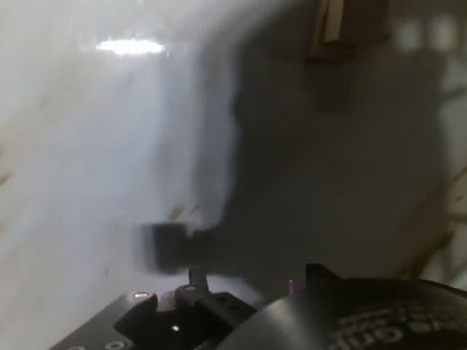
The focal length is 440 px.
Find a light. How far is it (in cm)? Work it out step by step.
Position in the image: (132, 47)
Opposite edges: (96, 47), (163, 47)
Span in pixels = 163 - 96 = 67 px
Physical span: about 3.5 cm
Distance from the camera = focal length * physical span / span in pixels = 440 * 3.5 / 67 = 23.0 cm
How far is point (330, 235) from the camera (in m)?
0.254
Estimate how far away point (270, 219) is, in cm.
25.1
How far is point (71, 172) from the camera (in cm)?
24.5
